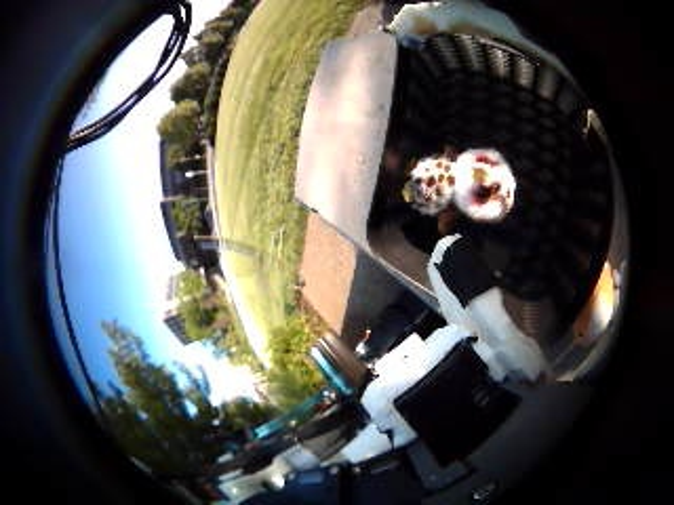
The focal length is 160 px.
camera to the point at (344,148) distance pls
A: 0.6 feet B: 2.3 feet C: 1.2 feet
Answer:
C
camera to the point at (319,171) distance pls
A: 0.7 feet B: 3.1 feet C: 1.5 feet
Answer:
C
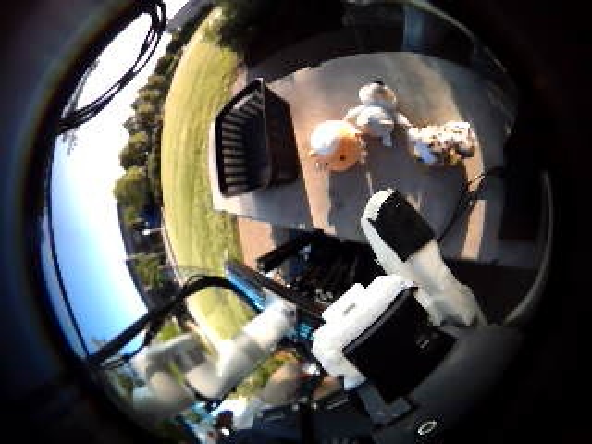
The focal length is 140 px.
camera to the point at (326,283) distance pls
A: 1.1 feet B: 2.2 feet
Answer:
A
camera to the point at (296,169) distance pls
A: 1.4 feet B: 0.9 feet C: 0.6 feet
Answer:
A
